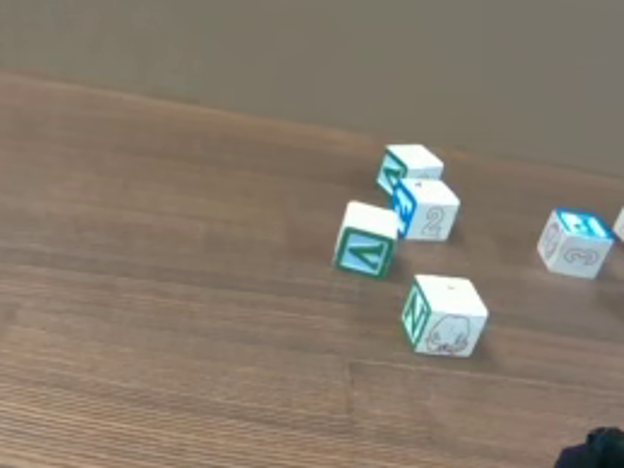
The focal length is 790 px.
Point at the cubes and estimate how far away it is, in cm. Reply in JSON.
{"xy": [442, 314], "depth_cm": 38.2}
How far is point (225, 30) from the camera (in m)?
0.59
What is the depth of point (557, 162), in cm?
63.1
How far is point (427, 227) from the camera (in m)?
0.49
